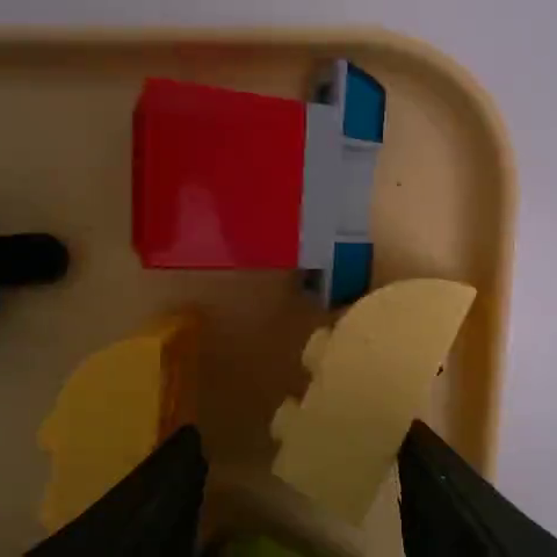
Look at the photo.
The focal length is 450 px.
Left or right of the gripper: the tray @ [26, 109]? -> left
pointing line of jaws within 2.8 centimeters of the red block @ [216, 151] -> no
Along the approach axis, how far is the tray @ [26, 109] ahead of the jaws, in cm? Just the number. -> 4.1
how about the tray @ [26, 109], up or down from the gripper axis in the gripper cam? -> up
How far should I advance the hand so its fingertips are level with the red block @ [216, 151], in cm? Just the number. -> 1.3
